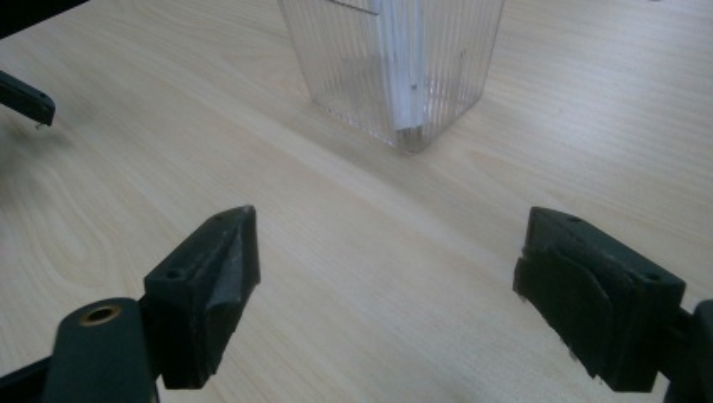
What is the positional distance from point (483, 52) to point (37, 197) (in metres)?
0.30

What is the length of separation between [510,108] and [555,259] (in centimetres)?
18.6

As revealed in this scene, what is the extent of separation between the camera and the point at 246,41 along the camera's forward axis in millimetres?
340

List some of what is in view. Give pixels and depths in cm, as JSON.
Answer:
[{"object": "ribbed cup", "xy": [390, 69], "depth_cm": 18.4}]

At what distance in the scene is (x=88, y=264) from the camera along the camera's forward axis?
0.21 m

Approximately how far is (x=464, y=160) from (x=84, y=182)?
25.4 cm

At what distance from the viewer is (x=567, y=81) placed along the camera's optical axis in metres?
0.25

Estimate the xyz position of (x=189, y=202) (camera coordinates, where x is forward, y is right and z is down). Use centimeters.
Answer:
(22.6, -10.3, 0.0)

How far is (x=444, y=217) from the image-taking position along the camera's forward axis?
198 millimetres

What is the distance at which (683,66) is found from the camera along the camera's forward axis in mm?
248

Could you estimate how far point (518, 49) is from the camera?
282 millimetres

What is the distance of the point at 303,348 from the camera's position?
165 millimetres

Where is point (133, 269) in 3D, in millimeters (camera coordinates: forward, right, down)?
(201, -123, 37)

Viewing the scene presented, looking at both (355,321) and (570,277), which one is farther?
(355,321)

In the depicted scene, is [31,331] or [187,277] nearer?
[187,277]

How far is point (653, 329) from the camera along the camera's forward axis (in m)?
0.07

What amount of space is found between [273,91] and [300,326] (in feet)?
0.62

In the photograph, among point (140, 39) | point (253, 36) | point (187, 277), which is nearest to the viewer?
point (187, 277)
